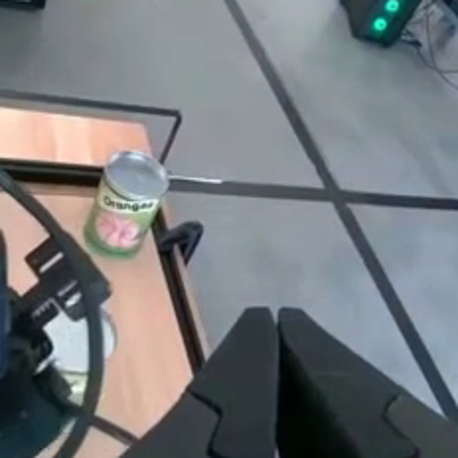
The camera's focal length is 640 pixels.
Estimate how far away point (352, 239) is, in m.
2.393
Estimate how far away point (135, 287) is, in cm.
68.6
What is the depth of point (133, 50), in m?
2.752
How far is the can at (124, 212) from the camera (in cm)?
68.9
